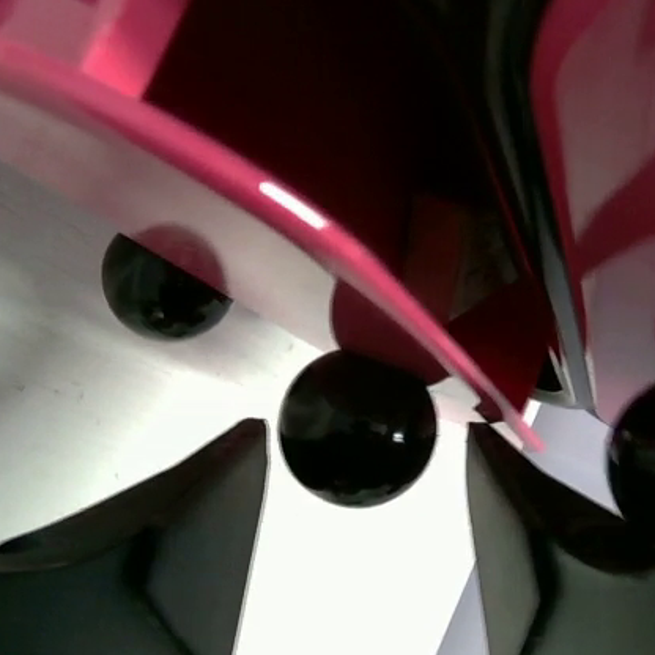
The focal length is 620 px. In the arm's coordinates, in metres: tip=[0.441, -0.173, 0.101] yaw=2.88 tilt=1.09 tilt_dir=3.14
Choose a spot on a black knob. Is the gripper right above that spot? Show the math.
Black knob: at (358, 418)
Going straight down, the gripper lands at: (118, 338)
Error right in the image: about -0.019 m, after correcting for the viewing angle (in raw pixels, the point is right of the landing spot)
Error up in the image: about 0.025 m, after correcting for the viewing angle (in raw pixels, the point is below the landing spot)
Image right, in the arm's axes = (cos(yaw), sin(yaw)) = (cos(2.88), sin(2.88)) = (-0.966, 0.259)
Image up, in the arm's axes = (-sin(yaw), cos(yaw)) = (-0.259, -0.966)
Move = error right * image right + error up * image up = -0.019 * (-0.966, 0.259) + 0.025 * (-0.259, -0.966) = (0.012, -0.029) m
Goal = tip + move = (0.441, -0.173) + (0.012, -0.029) = (0.453, -0.202) m
Length of the move = sqrt(0.012^2 + (-0.029)^2) = 0.031 m
Lined up (within 0.02 m)? 0.031 >= 0.02, so no
